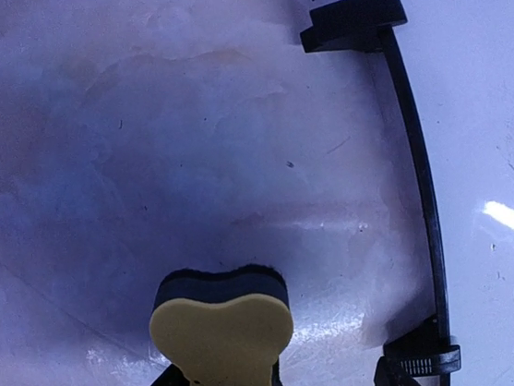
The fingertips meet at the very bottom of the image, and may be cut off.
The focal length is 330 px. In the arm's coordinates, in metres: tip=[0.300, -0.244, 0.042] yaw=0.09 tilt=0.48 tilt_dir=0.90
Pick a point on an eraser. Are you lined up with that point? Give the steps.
Eraser: pixel (224, 342)
Going straight down, the gripper lands at: (282, 378)
Gap right in the picture ≈ -0.018 m
Gap up in the picture ≈ 0.022 m
Picture right, in the arm's axes = (cos(yaw), sin(yaw)) = (cos(0.09), sin(0.09)) = (0.996, 0.090)
Picture up, in the arm's axes = (-sin(yaw), cos(yaw)) = (-0.090, 0.996)
Move = gap right × picture right + gap up × picture up = -0.018 × (0.996, 0.090) + 0.022 × (-0.090, 0.996) = (-0.020, 0.020) m
Target = tip + move = (0.300, -0.244) + (-0.020, 0.020) = (0.280, -0.224) m
Distance to move = √((-0.020)² + 0.020²) = 0.028 m
Lined up (within 0.02 m)? 0.028 ≥ 0.02, so no
